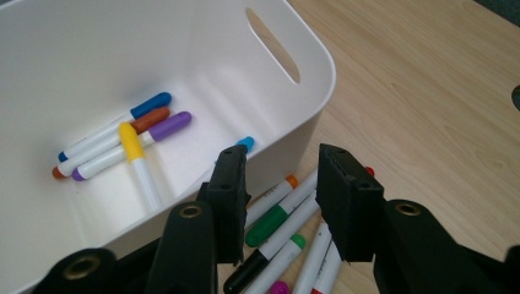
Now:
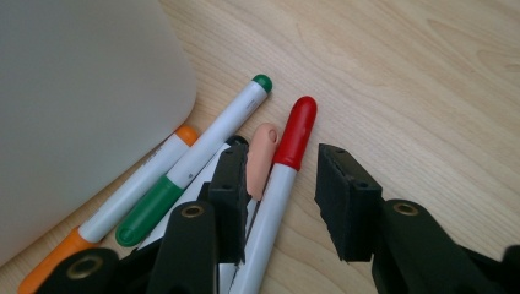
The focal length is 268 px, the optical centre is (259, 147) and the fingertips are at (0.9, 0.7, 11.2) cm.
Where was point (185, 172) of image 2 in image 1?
[291, 204]
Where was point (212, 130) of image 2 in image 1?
[309, 181]
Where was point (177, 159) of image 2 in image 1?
[285, 195]
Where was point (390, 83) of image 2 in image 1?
[419, 164]
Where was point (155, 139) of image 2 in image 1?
[276, 182]
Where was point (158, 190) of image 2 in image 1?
[273, 213]
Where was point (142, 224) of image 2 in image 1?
[262, 234]
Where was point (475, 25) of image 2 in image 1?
[475, 134]
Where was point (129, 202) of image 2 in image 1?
[253, 219]
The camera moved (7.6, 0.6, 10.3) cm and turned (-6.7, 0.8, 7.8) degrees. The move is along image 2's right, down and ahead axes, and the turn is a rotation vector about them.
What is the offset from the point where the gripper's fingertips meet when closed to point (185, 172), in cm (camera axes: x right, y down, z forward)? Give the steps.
Same point in image 1: (291, 204)
Lens distortion: small
Corrected for the turn = (291, 204) rotated by (6.7, -0.8, -7.8) degrees = (292, 167)
Disparity in x = 292 − 185 = 107 px
Pixels from centre = 292 − 259 = 33 px
Depth = (focal length × move right − pixels from centre × move ahead) ÷ disparity = (268 × 7.6 − 33 × 10.3) ÷ 107 = (2036.8 − 339.9) ÷ 107 = 1696.9 ÷ 107 = 15.9 cm
Right of the camera = (x − centre x) × depth ÷ focal length = (185 − 259) × 15.9 ÷ 268 = -4.4 cm
Down from the camera = (y − centre y) × depth ÷ focal length = (172 − 147) × 15.9 ÷ 268 = 1.5 cm
From the fingertips = (right, down, depth) − fingertips = (-4.4, 1.5, 15.9) − (0.9, 0.7, 11.2) = (-5.3, 0.8, 4.7) cm
Between the fingers? no
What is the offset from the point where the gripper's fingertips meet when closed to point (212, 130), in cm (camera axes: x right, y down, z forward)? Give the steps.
Same point in image 1: (309, 181)
Lens distortion: small
Corrected for the turn = (309, 181) rotated by (6.7, -0.8, -7.8) degrees = (307, 143)
Disparity in x = 307 − 212 = 95 px
Pixels from centre = 307 − 259 = 48 px
Depth = (focal length × move right − pixels from centre × move ahead) ÷ disparity = (268 × 7.6 − 48 × 10.3) ÷ 95 = (2036.8 − 494.4) ÷ 95 = 1542.4 ÷ 95 = 16.2 cm
Right of the camera = (x − centre x) × depth ÷ focal length = (212 − 259) × 16.2 ÷ 268 = -2.8 cm
Down from the camera = (y − centre y) × depth ÷ focal length = (130 − 147) × 16.2 ÷ 268 = -1.0 cm
From the fingertips = (right, down, depth) − fingertips = (-2.8, -1.0, 16.2) − (0.9, 0.7, 11.2) = (-3.7, -1.7, 5.0) cm
Between the fingers? no
